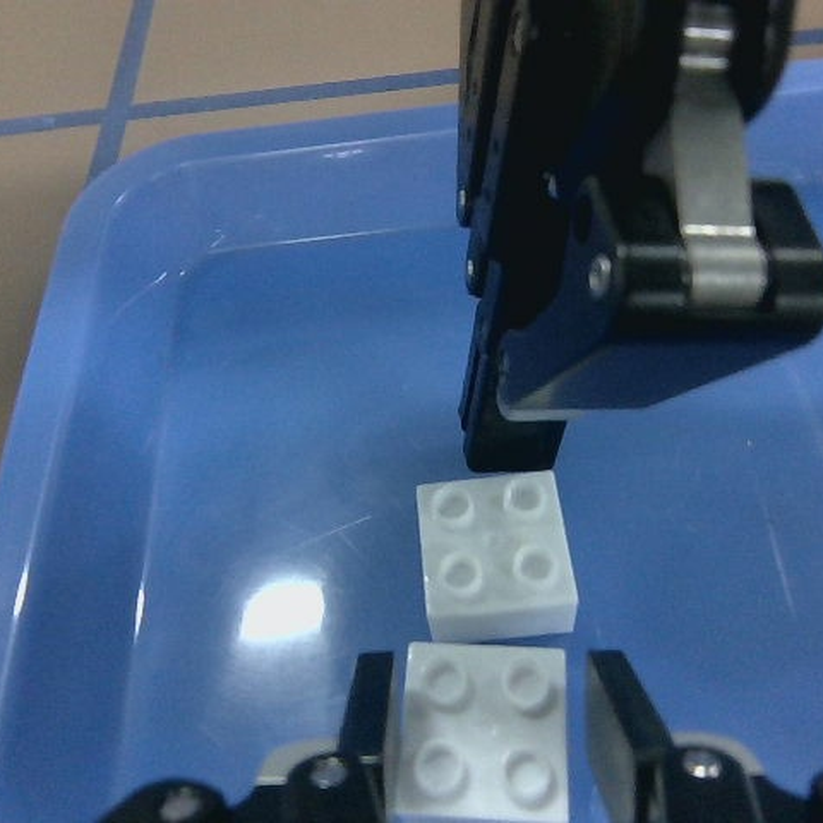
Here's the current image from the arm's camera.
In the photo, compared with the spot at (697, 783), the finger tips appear higher.
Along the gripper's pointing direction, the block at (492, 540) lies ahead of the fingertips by 1.7 centimeters.
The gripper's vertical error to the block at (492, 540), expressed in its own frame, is 2.8 centimeters up.
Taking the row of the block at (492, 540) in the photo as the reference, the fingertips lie below it.
